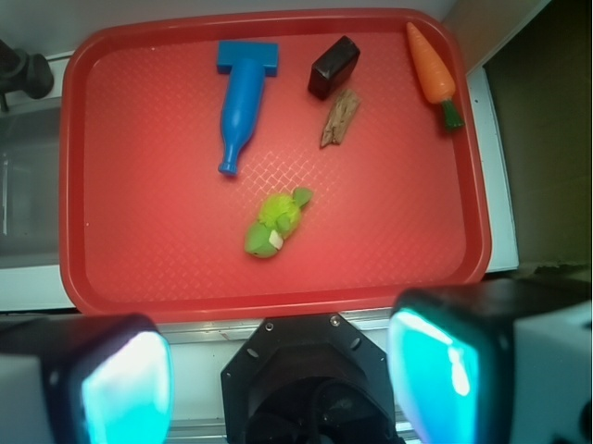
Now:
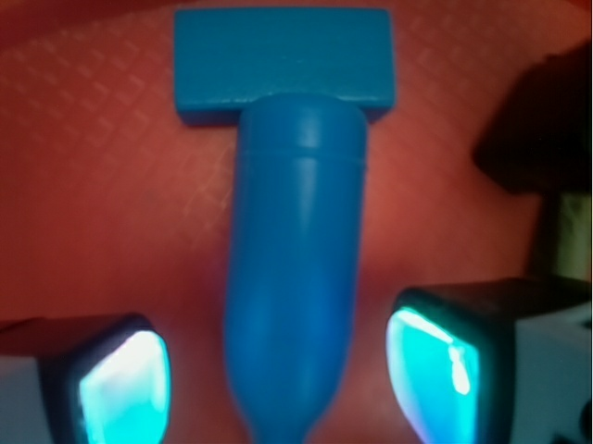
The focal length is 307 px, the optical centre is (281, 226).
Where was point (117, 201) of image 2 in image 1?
[205, 88]
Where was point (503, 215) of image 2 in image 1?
[327, 105]
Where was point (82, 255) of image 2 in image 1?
[191, 103]
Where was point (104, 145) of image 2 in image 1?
[204, 73]
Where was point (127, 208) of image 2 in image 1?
[208, 91]
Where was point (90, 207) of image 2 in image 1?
[197, 89]
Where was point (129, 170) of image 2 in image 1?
[211, 80]
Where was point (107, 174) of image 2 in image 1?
[204, 81]
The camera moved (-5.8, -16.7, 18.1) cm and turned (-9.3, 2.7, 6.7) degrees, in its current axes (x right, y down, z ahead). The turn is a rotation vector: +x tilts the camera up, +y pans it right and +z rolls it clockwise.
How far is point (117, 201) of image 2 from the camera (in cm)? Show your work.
Match in image 1: (205, 88)
Lens distortion: small
Without the rotation = (205, 88) rotated by (9.3, -2.7, -6.7) degrees = (161, 32)
Disparity in y = 32 - 201 = -169 px
Pixels from centre = 32 - 226 = -194 px
Depth = (focal length * move down - pixels from centre * move ahead) / disparity = (307 * (-16.7) - (-194) * 18.1) / (-169) = (-5126.9 - (-3511.4)) / (-169) = -1615.5 / (-169) = 9.6 cm
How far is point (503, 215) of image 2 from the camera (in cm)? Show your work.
Match in image 1: (327, 105)
Lens distortion: too large to triangulate
Depth by eye: about 9.7 cm
